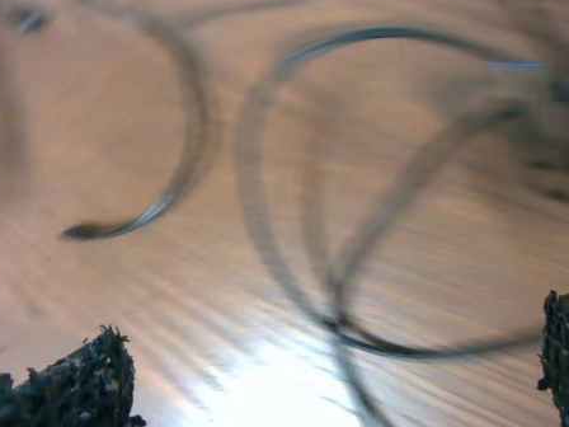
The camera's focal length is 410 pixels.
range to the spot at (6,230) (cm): 36.1
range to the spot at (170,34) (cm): 31.8
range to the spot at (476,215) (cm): 22.4
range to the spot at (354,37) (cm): 26.2
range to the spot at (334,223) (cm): 25.5
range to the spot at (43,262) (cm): 34.1
